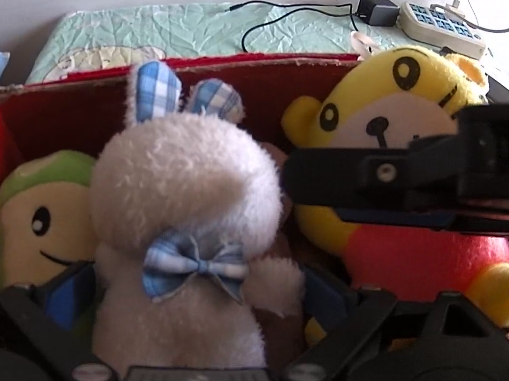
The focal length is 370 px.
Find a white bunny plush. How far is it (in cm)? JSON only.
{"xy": [188, 205], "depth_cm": 11.6}
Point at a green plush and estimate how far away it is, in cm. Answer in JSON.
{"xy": [43, 232], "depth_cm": 14.5}
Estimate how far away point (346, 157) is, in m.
0.094
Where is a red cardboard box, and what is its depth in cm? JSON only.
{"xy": [76, 112], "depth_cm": 20.2}
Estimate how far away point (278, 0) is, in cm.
53.1
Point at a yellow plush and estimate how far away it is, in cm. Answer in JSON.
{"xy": [403, 94], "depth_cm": 15.6}
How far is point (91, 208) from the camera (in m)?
0.127
